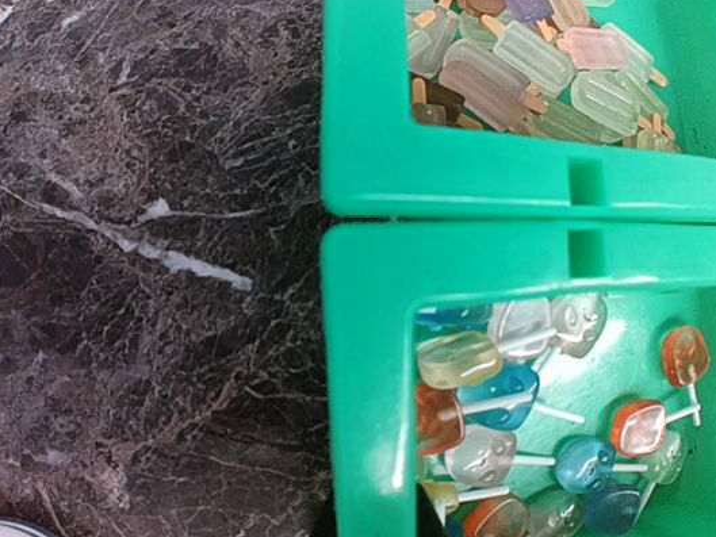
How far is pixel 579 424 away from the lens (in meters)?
0.14

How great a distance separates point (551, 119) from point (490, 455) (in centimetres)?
10.6

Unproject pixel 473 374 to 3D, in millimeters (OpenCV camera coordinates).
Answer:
(31, 28, 120)

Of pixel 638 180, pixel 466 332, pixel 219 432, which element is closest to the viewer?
pixel 638 180

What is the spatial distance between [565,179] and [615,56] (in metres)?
0.12

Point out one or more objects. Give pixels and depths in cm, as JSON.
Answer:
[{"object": "green bin", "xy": [368, 337], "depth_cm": 5.4}]

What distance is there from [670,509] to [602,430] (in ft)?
0.19

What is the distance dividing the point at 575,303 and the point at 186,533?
156mm

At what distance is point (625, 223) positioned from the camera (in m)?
0.06

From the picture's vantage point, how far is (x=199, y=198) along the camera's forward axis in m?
0.15

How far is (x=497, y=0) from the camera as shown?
12.9 centimetres

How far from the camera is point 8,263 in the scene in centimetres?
13.7

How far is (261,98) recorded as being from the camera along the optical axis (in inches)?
6.09

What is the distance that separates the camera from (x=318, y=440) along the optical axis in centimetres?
15.1

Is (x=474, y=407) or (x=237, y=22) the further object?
(x=237, y=22)

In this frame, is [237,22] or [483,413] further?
[237,22]

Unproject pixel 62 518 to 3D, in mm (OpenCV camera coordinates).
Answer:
(-112, 95, 134)

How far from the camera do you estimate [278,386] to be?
15.0 cm
